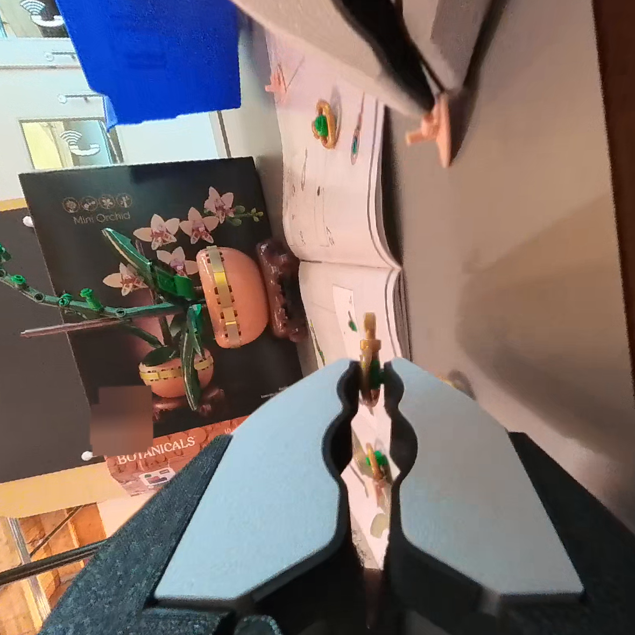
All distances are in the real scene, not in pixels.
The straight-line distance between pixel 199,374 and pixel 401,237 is 0.297 metres.
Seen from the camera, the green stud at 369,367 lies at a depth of 0.126 metres.
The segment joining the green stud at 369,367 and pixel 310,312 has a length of 0.197 metres.
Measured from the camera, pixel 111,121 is 0.372 metres away.
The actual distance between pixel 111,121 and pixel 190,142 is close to 4.951 metres.
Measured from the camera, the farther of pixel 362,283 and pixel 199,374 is pixel 199,374.
